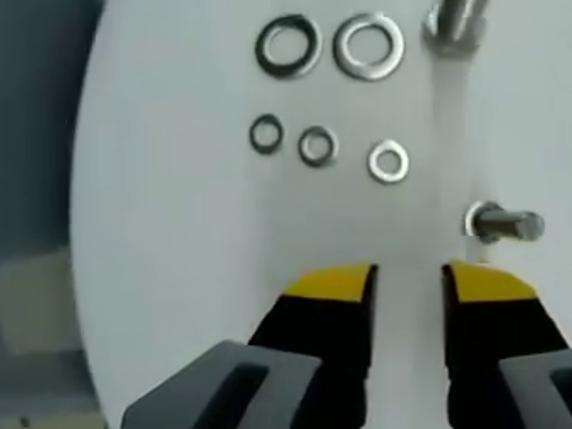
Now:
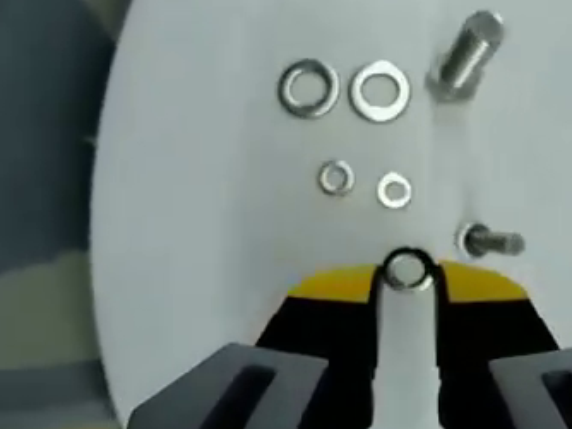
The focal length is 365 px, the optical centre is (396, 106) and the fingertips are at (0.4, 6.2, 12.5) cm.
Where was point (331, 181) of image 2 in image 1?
[314, 150]
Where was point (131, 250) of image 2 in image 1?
[111, 237]
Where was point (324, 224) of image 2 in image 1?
[308, 200]
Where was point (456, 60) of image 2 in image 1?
[452, 3]
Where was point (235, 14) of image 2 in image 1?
out of view
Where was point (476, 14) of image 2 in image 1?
out of view
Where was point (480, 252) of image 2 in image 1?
[489, 236]
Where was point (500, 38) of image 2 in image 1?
out of view
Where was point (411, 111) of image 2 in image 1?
[406, 68]
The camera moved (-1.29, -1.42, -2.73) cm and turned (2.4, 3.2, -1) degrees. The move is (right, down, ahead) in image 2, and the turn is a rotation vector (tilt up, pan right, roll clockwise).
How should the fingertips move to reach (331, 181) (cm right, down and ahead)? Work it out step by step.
Match in image 1: (314, 150)
Lens distortion: small
Without the rotation = (314, 150) rotated by (-2.4, -3.2, 1) degrees = (291, 165)
Parallax in x = 291 − 331 = -40 px
Pixels from centre = 291 − 396 = -105 px
Depth = (focal length × move right − pixels from centre × move ahead) ÷ parallax = (365 × (-1.29) − (-105) × (-2.73)) ÷ (-40) = (-470.85 − 286.65) ÷ (-40) = -757.5 ÷ (-40) = 18.9 cm
Right of the camera ≈ -3.5 cm
Down from the camera ≈ 4.0 cm
Offset = (right, down, depth) − fingertips = (-3.5, 4.0, 18.9) − (0.4, 6.2, 12.5) = (-3.9, -2.2, 6.4) cm
Between the fingers? no
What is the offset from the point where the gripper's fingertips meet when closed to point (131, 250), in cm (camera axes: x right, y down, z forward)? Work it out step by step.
Match in image 1: (111, 237)
Lens distortion: too large to triangulate
Depth ≈ 16.4 cm
Right of the camera ≈ -16.1 cm
Down from the camera ≈ 8.7 cm
Offset = (right, down, depth) − fingertips = (-16.1, 8.7, 16.4) − (0.4, 6.2, 12.5) = (-16.5, 2.5, 3.9) cm
Between the fingers? no
